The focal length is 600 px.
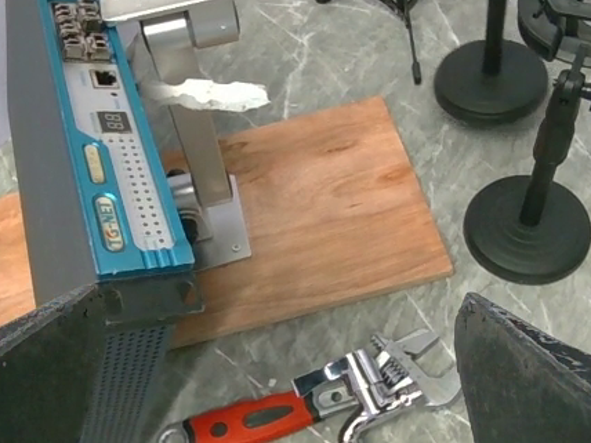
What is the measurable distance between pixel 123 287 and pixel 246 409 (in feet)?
0.851

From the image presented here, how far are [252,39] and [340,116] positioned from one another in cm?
18.5

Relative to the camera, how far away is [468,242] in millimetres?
538

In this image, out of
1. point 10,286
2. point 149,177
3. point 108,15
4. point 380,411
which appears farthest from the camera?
point 10,286

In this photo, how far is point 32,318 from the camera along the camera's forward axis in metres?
0.117

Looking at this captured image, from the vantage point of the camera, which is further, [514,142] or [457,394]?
[514,142]

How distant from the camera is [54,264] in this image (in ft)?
1.224

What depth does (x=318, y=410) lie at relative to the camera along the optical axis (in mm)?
469

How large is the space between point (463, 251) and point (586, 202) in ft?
0.412

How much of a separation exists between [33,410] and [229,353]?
419 mm

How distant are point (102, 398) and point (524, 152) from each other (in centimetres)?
45.2

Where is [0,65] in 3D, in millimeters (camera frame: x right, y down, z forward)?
(-324, -172, 660)

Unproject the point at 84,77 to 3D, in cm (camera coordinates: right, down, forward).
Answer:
(-11.5, -7.8, 32.7)

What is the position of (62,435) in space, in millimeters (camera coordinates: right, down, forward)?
(-48, 44, 122)

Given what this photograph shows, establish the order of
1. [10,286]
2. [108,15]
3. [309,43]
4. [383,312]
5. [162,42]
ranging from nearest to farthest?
[108,15] < [162,42] < [383,312] < [10,286] < [309,43]

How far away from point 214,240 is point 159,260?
1.012 feet

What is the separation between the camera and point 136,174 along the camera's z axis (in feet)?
0.960

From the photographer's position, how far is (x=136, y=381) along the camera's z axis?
32.9cm

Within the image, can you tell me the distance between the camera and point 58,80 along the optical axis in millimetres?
312

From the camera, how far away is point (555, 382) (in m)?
0.090

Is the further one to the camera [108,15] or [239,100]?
[239,100]

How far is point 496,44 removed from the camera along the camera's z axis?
0.571 meters
